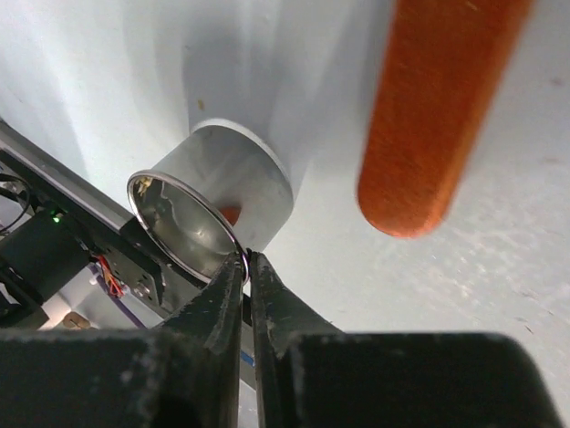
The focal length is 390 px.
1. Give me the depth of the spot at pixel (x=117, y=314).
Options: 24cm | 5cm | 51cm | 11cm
51cm
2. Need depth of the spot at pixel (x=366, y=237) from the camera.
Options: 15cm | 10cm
15cm
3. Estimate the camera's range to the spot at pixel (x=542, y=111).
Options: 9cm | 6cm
9cm
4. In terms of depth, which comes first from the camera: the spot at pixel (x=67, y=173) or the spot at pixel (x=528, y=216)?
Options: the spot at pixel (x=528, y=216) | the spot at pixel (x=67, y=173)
the spot at pixel (x=528, y=216)
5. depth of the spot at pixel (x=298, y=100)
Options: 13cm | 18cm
13cm
